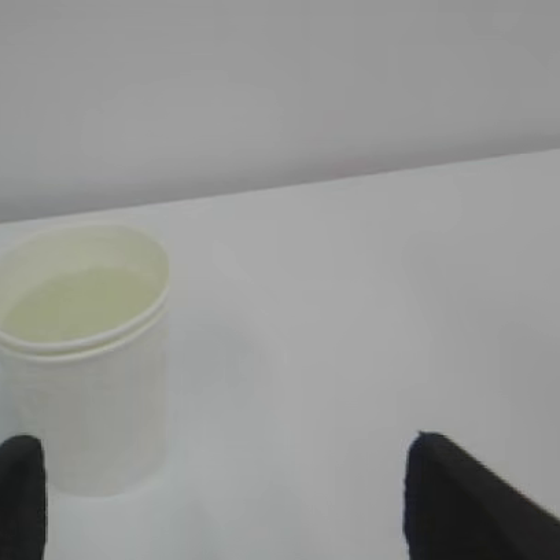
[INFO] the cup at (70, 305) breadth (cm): 5.5
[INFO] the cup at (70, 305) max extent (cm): 10.2
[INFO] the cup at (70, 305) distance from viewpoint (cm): 25.1
